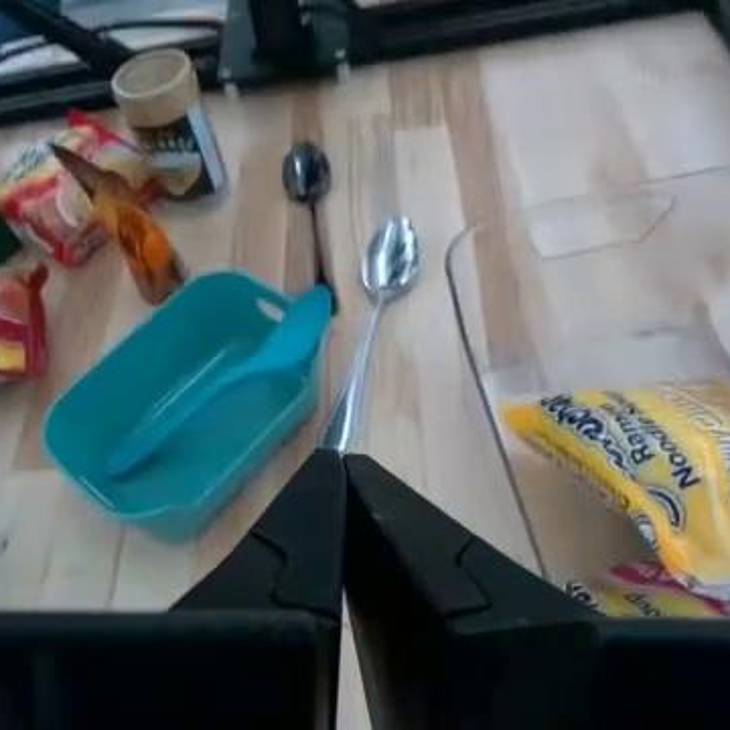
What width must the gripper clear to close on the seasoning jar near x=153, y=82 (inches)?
2.1 inches
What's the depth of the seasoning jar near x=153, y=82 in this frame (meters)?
0.488 meters
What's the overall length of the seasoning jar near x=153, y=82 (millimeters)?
109 millimeters
